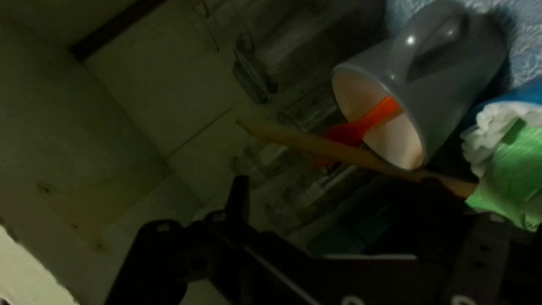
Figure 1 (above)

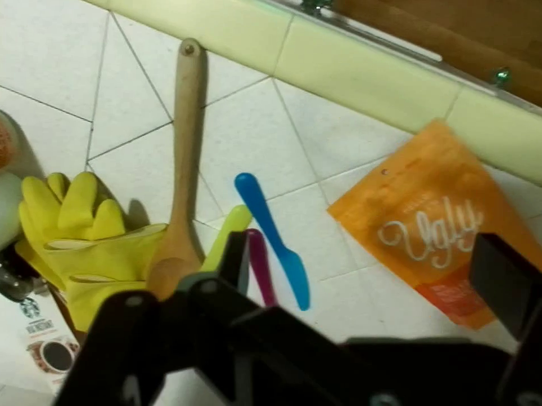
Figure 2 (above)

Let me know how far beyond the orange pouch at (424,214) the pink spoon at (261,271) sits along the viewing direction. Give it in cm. 7.1 cm
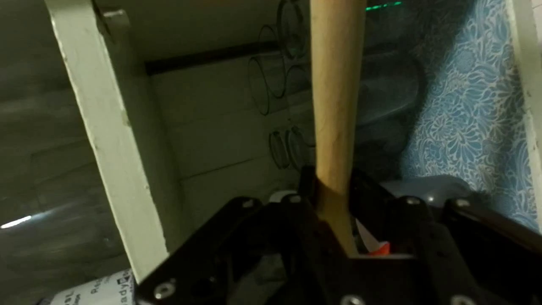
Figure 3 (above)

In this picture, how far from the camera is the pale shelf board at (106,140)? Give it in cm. 16.7 cm
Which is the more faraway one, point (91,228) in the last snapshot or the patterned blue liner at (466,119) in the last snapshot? Point (91,228) in the last snapshot
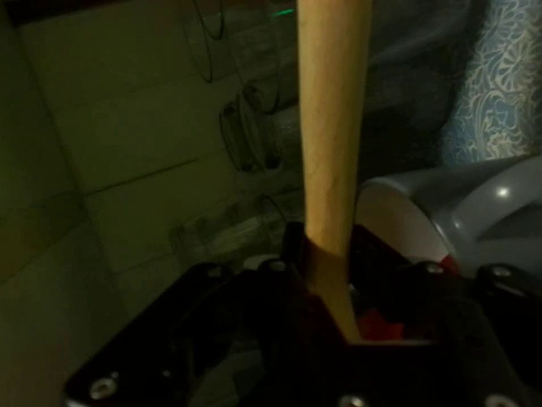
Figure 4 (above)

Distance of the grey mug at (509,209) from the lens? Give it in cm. 17.1 cm
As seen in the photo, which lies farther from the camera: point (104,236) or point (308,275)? Point (104,236)
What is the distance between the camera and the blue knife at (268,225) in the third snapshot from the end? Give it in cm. 43.5 cm
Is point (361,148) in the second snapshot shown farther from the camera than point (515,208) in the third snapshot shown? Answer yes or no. Yes
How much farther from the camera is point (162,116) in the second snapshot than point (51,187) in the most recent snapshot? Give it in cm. 10.8 cm
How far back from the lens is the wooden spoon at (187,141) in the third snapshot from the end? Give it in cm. 39.5 cm
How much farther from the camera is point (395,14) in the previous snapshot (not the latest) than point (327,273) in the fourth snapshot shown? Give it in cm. 16.9 cm
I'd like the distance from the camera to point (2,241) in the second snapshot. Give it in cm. 41.3 cm
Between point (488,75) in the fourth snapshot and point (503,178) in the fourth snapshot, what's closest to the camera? Point (503,178) in the fourth snapshot
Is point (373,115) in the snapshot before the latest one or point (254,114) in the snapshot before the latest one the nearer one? Point (373,115) in the snapshot before the latest one
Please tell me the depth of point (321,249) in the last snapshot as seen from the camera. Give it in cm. 15.5 cm
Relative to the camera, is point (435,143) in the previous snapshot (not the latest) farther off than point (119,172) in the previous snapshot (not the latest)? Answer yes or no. Yes
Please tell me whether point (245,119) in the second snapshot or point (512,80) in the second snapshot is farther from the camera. Point (512,80) in the second snapshot
